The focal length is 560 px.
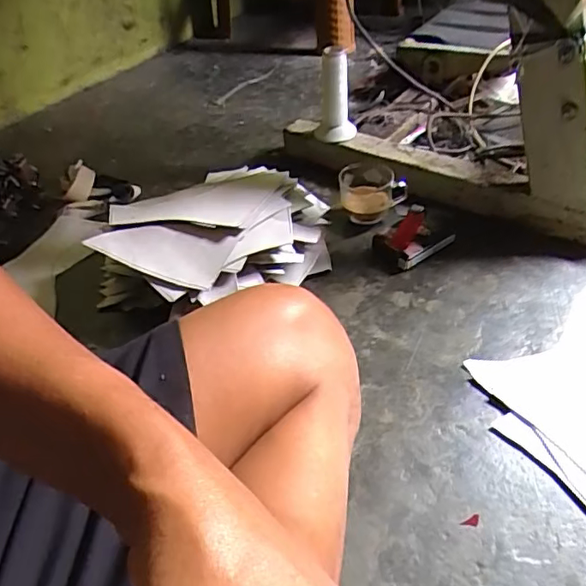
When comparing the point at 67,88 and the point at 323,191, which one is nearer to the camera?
the point at 323,191

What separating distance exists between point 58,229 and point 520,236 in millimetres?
637

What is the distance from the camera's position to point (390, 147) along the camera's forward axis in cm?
83.4

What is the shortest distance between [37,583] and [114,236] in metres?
0.379

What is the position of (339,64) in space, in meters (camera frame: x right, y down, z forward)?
(0.066, -0.322, 0.784)

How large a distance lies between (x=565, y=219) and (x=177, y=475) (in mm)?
656

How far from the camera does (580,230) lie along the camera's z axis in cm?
70.2

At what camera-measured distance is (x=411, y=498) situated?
48.2cm

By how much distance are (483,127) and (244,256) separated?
1.913ft

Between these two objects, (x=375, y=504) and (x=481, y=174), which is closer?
(x=375, y=504)

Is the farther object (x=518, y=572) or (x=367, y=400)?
(x=367, y=400)

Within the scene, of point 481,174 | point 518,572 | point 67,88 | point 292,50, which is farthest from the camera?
point 292,50

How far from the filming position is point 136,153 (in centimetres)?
94.7

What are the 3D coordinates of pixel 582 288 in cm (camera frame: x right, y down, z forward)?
(34.3, -0.6, 66.0)

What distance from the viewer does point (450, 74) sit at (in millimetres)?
1036

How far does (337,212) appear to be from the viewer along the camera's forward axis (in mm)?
797

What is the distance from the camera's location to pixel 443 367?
58.3 cm

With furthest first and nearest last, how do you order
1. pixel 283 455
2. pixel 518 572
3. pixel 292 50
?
pixel 292 50
pixel 518 572
pixel 283 455

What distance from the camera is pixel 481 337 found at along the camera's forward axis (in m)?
0.610

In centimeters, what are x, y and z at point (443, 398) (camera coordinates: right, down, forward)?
(15.0, 10.6, 55.6)

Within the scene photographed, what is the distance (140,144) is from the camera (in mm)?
976

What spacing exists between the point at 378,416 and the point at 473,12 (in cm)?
102.3

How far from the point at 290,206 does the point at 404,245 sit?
15.5 centimetres
